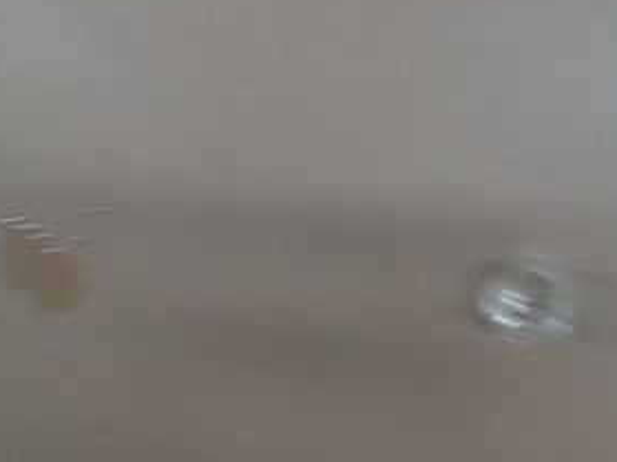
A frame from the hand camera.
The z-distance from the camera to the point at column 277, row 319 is 65.7 centimetres.
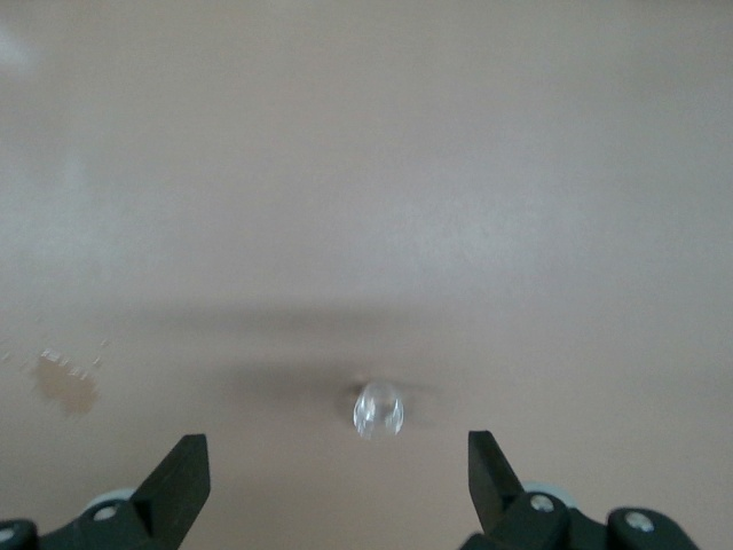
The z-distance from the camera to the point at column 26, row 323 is 52.7 centimetres.
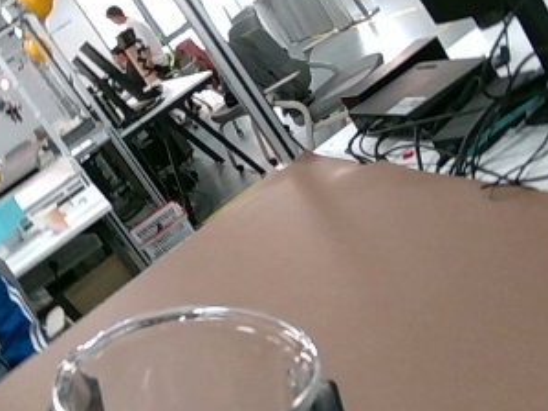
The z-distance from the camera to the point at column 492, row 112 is 100.6 centimetres.
